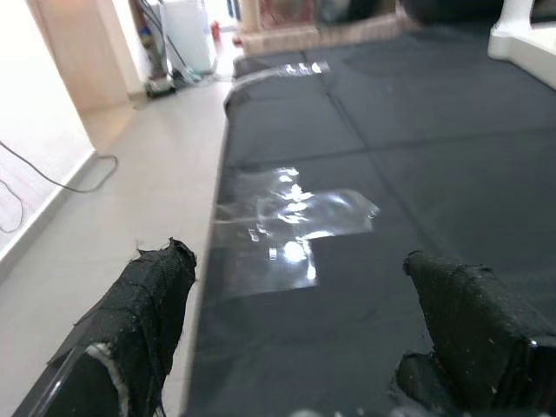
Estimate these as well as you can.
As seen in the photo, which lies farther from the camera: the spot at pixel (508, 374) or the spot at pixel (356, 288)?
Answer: Given the spot at pixel (508, 374) and the spot at pixel (356, 288), the farther one from the lens is the spot at pixel (356, 288).
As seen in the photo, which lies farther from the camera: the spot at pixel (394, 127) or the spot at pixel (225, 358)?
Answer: Given the spot at pixel (394, 127) and the spot at pixel (225, 358), the farther one from the lens is the spot at pixel (394, 127).
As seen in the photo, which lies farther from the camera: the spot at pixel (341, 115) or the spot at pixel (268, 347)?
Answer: Given the spot at pixel (341, 115) and the spot at pixel (268, 347), the farther one from the lens is the spot at pixel (341, 115).
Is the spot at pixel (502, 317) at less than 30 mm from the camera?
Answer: no
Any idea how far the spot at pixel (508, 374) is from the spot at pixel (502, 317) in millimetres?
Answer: The distance from the spot at pixel (508, 374) to the spot at pixel (502, 317) is 10 mm.
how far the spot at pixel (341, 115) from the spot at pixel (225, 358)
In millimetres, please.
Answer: The actual distance between the spot at pixel (341, 115) and the spot at pixel (225, 358) is close to 339 mm.
